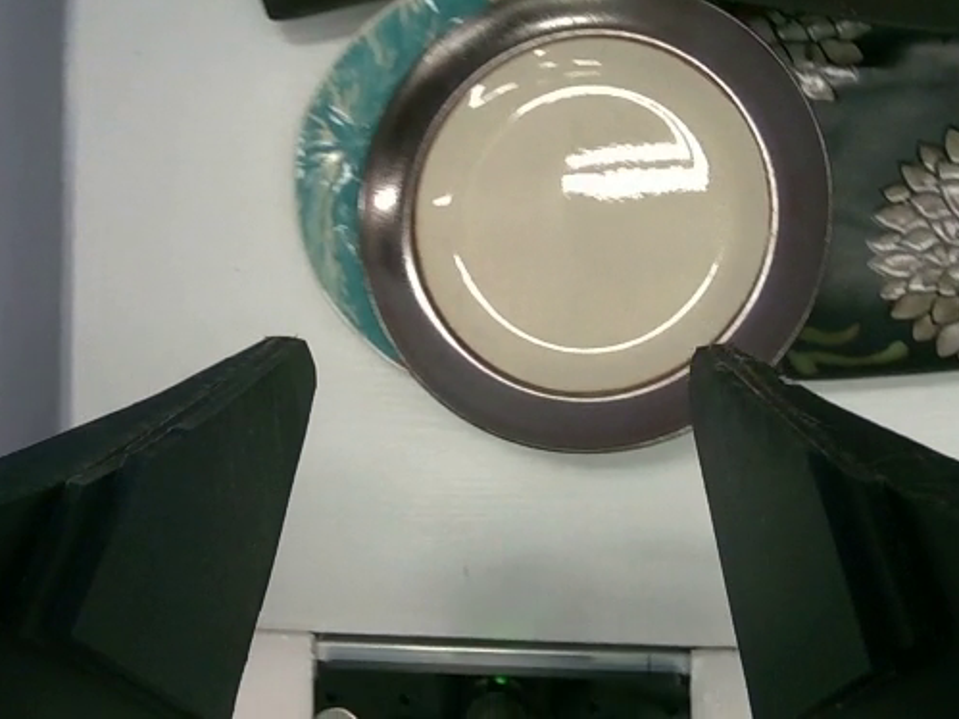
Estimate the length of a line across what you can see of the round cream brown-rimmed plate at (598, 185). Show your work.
Real size ≈ 21.9 cm
Edge pixels: (393, 340), (797, 87)
Size in pixels = sqrt((797 - 393)^2 + (340 - 87)^2) = 477 px
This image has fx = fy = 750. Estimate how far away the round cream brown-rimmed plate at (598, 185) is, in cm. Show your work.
Depth = focal length * real size / size in pixels = 750 * 21.9 / 477 = 34.4 cm
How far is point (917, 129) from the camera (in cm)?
37.6
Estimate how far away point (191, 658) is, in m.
0.10
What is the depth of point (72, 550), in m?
0.07
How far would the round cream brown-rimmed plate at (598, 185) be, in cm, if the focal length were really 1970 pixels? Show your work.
Depth = focal length * real size / size in pixels = 1970 * 21.9 / 477 = 90.4 cm
